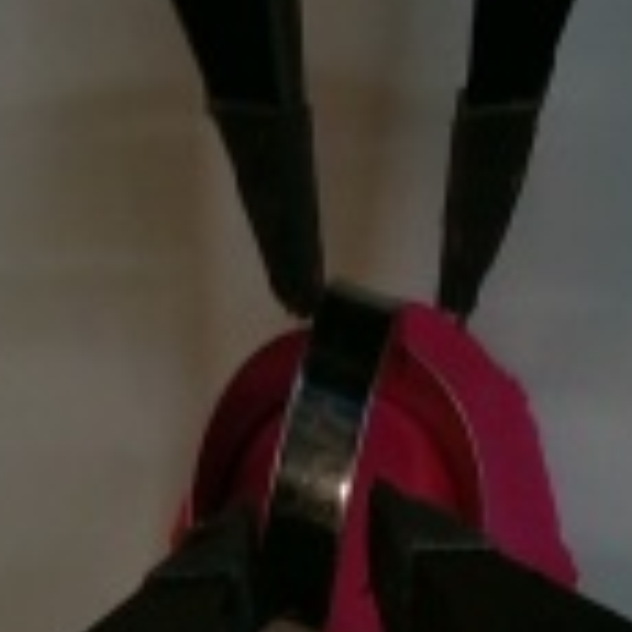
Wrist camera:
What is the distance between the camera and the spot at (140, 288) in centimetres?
21.6 centimeters

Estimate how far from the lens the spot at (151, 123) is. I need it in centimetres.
23.0 centimeters

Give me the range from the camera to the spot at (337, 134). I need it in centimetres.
22.5 centimeters

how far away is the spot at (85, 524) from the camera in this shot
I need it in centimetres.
20.0 centimeters

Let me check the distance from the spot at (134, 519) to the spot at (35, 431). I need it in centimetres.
3.1 centimeters

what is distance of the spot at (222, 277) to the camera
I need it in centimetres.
21.6 centimeters

